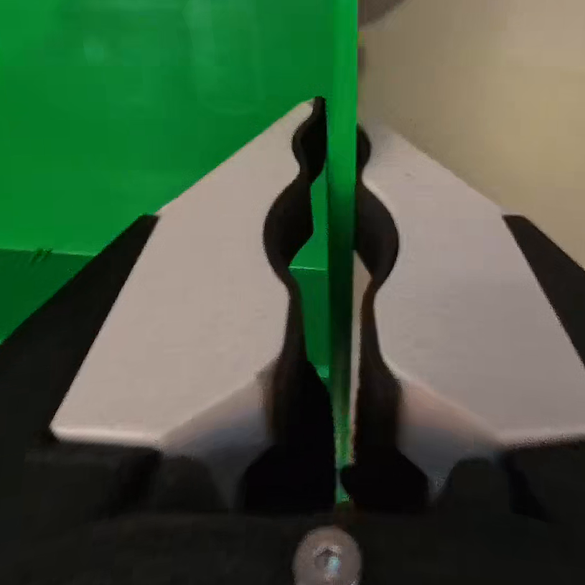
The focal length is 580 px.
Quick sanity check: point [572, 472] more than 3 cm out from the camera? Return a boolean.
True
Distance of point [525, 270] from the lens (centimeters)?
8.4 cm
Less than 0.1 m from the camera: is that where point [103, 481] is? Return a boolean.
True
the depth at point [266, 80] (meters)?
0.193 m
